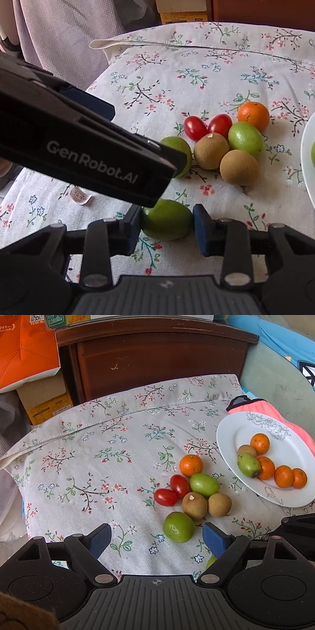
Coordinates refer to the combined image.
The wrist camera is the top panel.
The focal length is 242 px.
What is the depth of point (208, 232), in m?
0.098
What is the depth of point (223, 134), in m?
0.204
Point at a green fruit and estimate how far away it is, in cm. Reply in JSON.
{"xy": [165, 220], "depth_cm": 13.2}
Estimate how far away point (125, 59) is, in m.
0.351
